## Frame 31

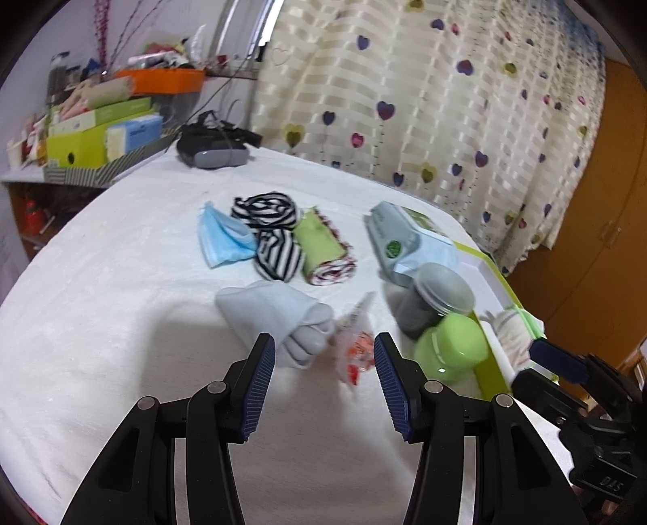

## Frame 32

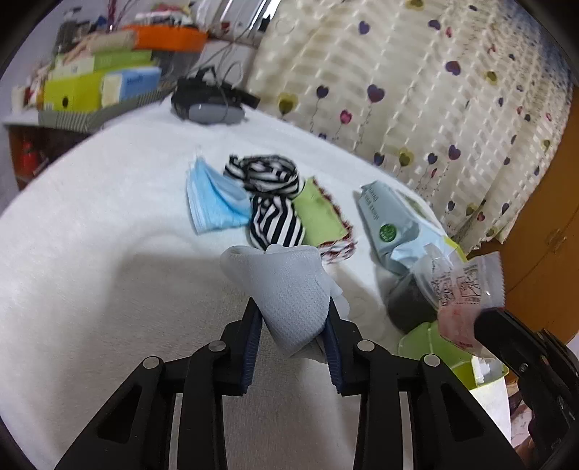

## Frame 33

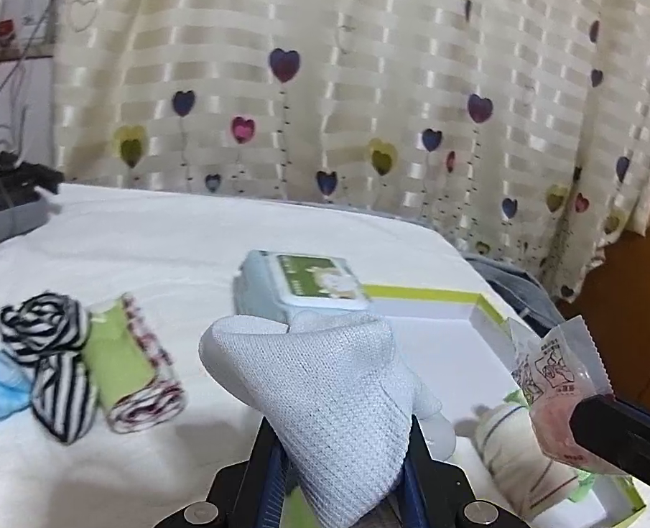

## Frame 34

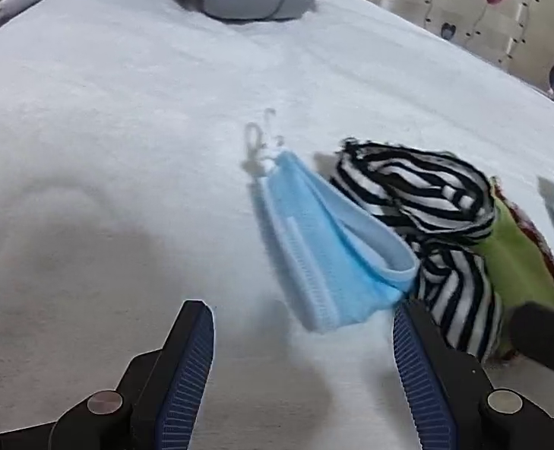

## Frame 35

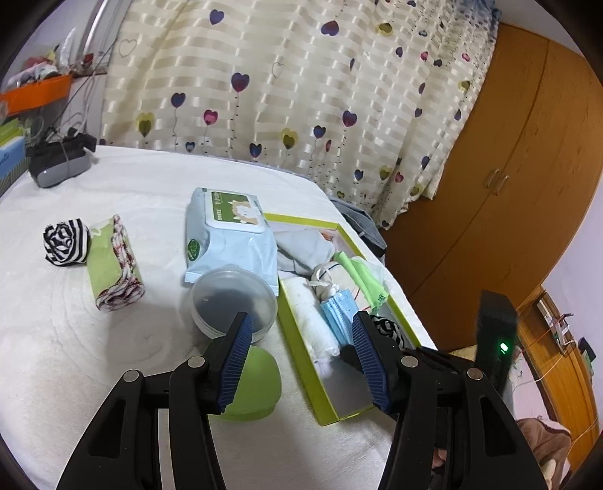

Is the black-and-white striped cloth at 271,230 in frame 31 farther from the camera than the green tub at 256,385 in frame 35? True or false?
true
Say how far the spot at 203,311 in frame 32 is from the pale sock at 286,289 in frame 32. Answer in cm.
7.1 centimetres
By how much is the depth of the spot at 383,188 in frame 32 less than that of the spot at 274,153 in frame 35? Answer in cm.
44.5 centimetres
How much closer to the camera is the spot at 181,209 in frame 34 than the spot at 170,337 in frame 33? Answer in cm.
12.2 centimetres
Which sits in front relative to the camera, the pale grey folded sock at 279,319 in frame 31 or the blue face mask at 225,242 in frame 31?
the pale grey folded sock
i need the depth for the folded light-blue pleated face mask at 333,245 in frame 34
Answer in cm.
19.7 centimetres
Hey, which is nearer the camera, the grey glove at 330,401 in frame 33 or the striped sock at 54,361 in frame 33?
the grey glove
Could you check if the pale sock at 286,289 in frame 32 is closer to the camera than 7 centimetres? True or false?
false
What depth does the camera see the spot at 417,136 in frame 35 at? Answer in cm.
80.9 centimetres
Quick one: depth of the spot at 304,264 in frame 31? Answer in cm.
25.1 centimetres
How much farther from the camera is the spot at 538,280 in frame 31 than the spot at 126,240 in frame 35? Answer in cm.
61.9 centimetres
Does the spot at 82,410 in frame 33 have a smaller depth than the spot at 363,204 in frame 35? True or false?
true
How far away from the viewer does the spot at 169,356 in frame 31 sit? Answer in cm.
15.0 centimetres
